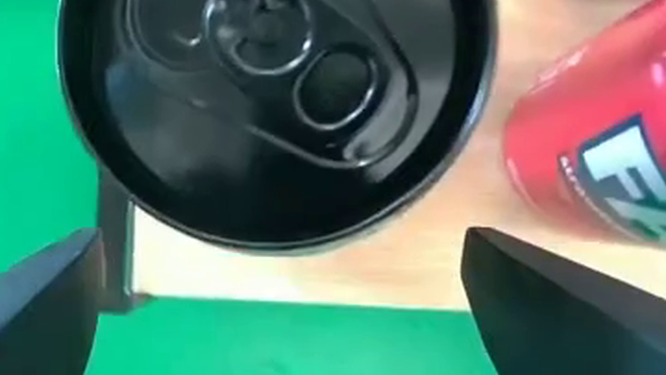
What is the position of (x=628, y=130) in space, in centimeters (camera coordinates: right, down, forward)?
(6.0, -1.2, 13.3)

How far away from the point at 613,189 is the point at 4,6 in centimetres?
38.9

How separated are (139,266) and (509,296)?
16.3 cm

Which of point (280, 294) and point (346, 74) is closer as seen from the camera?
point (346, 74)

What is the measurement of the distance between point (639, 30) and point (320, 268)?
129mm

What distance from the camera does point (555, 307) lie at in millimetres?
87

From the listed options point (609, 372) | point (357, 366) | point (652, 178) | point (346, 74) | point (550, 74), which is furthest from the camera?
point (357, 366)

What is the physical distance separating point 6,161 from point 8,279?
1.133 feet

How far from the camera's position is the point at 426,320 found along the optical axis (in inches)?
14.58

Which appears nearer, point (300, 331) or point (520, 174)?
point (520, 174)

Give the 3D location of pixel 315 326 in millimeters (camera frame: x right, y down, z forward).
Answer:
(-12, 84, 370)

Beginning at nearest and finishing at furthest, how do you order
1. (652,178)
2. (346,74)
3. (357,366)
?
(346,74) → (652,178) → (357,366)

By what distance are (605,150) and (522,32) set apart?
9.6 cm

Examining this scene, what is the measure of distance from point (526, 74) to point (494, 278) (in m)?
0.143

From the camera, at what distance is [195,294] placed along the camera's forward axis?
225mm

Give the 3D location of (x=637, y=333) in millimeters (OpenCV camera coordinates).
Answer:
(34, 16, 74)

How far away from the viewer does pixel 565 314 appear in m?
0.085

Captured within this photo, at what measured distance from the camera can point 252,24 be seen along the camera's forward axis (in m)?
0.104

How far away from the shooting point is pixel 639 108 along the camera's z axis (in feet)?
0.423

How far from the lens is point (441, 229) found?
22.7cm

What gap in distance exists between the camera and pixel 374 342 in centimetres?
37.0

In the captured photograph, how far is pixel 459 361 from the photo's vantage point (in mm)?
369
